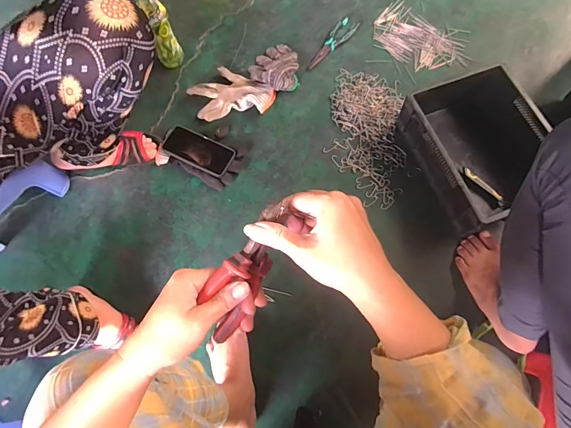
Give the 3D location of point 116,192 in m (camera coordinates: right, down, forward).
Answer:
(-0.415, -0.053, 0.861)

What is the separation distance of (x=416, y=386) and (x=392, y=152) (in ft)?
2.30

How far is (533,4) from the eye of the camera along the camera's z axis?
1.00m

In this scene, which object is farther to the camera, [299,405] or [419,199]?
[419,199]

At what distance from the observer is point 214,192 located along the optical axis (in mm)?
853

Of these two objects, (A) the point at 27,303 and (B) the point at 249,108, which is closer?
(A) the point at 27,303

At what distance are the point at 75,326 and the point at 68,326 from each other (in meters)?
0.01

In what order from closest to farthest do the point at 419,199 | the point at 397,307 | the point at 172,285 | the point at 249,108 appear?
1. the point at 397,307
2. the point at 172,285
3. the point at 419,199
4. the point at 249,108

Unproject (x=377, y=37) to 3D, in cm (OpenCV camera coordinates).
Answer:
(25.9, -49.9, 99.3)

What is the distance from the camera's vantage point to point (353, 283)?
275mm

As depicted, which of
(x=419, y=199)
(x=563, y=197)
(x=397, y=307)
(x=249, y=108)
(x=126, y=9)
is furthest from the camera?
(x=249, y=108)

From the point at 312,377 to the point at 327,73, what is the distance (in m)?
0.76

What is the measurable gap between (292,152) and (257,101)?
163 millimetres

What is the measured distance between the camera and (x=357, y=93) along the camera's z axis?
0.91 m

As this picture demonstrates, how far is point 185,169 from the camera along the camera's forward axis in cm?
86.6

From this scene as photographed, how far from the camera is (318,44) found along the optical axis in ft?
3.27

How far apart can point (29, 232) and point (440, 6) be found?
4.138 feet

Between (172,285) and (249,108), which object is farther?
(249,108)

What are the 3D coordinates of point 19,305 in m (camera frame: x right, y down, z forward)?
(-0.405, 0.139, 0.535)

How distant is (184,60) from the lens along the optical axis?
98.6cm

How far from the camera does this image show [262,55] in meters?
0.98

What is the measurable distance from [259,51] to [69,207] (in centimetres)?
65.1

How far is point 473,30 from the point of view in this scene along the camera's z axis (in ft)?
3.27
